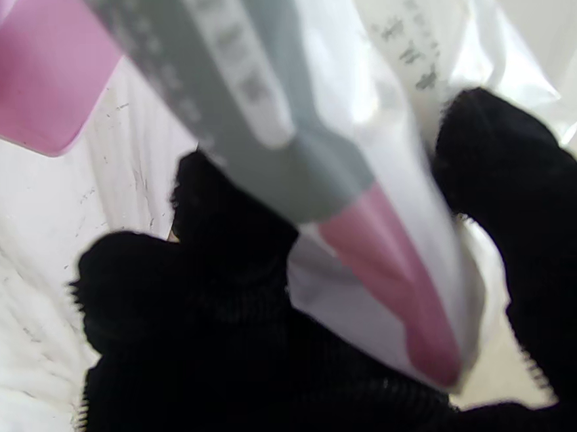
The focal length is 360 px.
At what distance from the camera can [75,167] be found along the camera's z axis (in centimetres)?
28.8

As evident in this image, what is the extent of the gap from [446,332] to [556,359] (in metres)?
0.022

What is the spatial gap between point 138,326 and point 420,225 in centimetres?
6.6

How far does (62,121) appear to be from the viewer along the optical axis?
0.587ft

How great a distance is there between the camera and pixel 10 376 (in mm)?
335

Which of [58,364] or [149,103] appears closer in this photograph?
[149,103]

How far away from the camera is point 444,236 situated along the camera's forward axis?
0.083 meters

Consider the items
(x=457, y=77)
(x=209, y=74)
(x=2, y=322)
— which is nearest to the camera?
(x=209, y=74)

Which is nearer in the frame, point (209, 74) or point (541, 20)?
point (209, 74)

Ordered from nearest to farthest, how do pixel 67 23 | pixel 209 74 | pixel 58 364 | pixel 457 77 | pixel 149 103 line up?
pixel 209 74 → pixel 457 77 → pixel 67 23 → pixel 149 103 → pixel 58 364

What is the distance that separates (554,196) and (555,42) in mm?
442

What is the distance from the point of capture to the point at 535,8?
37.9cm

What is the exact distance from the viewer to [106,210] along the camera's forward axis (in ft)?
1.187

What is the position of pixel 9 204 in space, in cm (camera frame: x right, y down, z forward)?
(-18.0, -0.8, 24.1)

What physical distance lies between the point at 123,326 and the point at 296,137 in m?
0.054

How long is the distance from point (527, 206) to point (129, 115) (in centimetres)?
33.1

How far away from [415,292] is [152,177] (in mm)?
398

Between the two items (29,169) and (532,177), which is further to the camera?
(29,169)

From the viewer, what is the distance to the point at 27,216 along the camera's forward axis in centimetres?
26.2

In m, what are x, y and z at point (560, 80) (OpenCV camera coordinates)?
(0.317, -0.158, 0.397)

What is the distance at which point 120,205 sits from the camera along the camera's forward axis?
0.385 m

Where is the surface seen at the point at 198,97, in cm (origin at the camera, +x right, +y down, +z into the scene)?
(-1.5, -2.0, 6.3)

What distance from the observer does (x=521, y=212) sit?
75 millimetres
